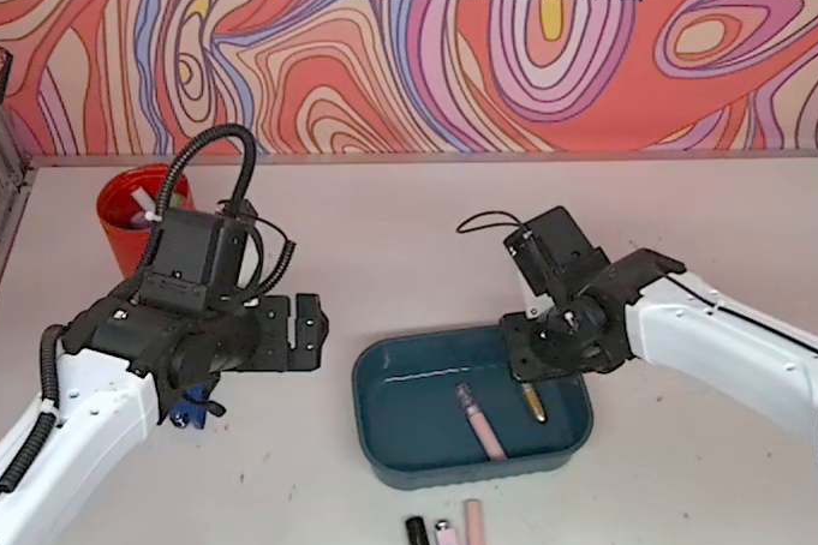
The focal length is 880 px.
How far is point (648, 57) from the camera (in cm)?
114.8
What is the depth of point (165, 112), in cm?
120.6
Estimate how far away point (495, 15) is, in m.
1.10
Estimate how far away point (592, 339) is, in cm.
68.7
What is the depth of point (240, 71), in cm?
115.5
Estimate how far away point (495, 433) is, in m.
0.95
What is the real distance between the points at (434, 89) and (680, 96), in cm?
33.5
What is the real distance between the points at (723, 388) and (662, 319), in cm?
6.2
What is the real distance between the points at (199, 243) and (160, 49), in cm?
58.4
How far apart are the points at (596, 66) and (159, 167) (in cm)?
57.4
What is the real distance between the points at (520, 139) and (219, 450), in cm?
60.4
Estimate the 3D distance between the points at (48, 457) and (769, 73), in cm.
102.7
